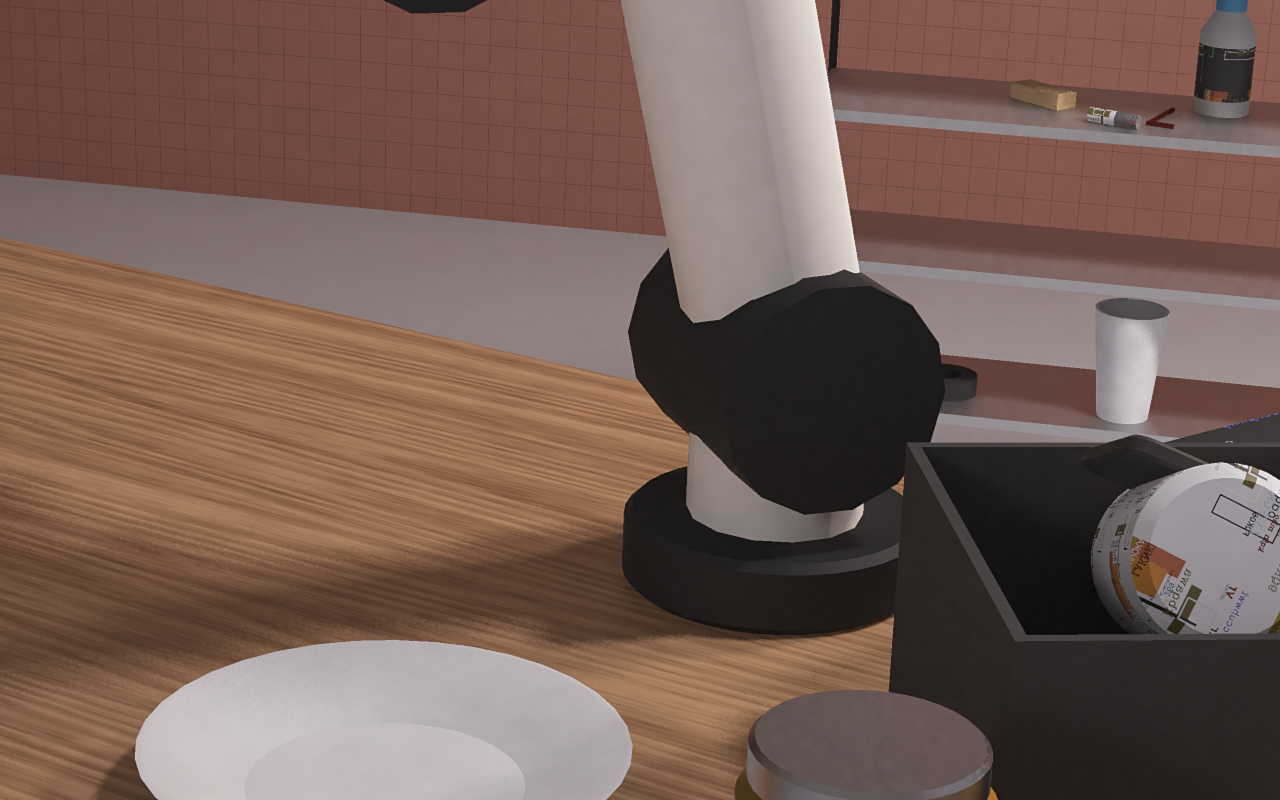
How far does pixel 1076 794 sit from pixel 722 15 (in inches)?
14.81

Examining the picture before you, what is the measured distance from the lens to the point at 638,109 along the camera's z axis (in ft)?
14.40

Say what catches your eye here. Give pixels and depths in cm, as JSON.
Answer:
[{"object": "jar", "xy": [1193, 553], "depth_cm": 104.9}]

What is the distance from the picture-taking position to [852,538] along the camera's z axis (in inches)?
50.51

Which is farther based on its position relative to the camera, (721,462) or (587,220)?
(587,220)

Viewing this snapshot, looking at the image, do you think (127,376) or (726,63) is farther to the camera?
(127,376)

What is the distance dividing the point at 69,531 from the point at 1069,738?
0.56 metres

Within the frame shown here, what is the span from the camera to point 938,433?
361.3 centimetres

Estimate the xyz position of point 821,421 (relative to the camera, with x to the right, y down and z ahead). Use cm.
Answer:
(8.1, 1.0, 124.0)

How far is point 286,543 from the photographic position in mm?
1344

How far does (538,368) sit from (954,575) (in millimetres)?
574

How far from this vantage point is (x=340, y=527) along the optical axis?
53.76 inches

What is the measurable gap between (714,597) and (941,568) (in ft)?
0.62

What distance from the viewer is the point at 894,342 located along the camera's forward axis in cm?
124.0

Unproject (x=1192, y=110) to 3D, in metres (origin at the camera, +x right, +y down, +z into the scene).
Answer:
(0.542, -0.284, 2.733)

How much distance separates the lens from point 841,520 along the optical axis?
4.219 feet

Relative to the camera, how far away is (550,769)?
43.71 inches

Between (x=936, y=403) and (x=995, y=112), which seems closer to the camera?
(x=936, y=403)
